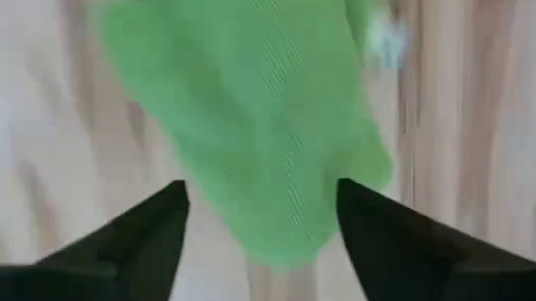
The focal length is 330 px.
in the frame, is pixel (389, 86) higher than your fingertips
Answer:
yes
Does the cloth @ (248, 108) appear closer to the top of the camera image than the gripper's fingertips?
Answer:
yes
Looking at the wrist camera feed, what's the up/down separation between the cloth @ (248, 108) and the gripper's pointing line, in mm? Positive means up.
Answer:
+22
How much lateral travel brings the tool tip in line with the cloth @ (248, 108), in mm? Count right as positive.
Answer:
-7
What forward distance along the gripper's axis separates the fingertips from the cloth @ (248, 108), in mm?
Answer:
28
